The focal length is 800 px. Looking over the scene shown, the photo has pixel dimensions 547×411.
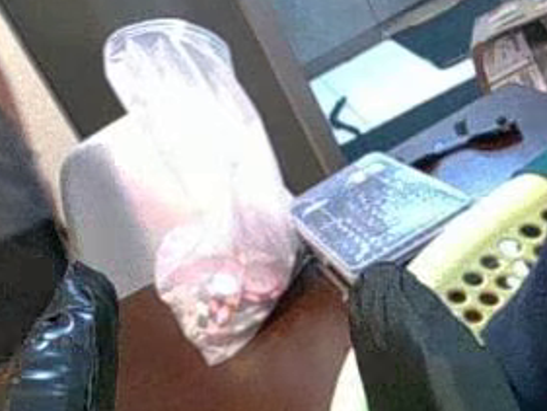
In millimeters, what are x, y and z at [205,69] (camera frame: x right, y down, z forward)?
(-51, -101, 590)

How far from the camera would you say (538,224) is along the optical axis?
0.352m

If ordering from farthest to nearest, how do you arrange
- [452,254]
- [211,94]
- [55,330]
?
1. [211,94]
2. [452,254]
3. [55,330]

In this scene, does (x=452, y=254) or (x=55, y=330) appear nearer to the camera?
(x=55, y=330)

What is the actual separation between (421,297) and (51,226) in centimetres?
87.4

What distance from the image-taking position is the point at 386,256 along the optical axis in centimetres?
48.9

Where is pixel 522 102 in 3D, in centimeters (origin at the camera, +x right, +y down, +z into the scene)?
(19.9, -8.3, 68.5)

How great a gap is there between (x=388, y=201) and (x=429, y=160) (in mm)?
137

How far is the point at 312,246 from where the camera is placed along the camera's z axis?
557 millimetres

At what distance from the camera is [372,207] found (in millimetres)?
550

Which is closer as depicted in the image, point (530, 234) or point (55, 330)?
point (55, 330)

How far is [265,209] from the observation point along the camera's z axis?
22.76 inches

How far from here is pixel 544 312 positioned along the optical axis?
23.5cm

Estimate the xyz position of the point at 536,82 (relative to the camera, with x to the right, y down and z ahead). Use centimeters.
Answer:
(53.5, -25.3, 175.1)

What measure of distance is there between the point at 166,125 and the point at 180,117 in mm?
12

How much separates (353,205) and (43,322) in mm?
482

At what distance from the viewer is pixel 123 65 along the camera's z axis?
60.3 centimetres

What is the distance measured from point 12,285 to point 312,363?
0.499 meters

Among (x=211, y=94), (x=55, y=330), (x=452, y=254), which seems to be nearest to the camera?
(x=55, y=330)

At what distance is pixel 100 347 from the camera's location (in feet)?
0.296

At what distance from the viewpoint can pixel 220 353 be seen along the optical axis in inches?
21.56

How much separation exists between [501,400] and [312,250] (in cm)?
48.7
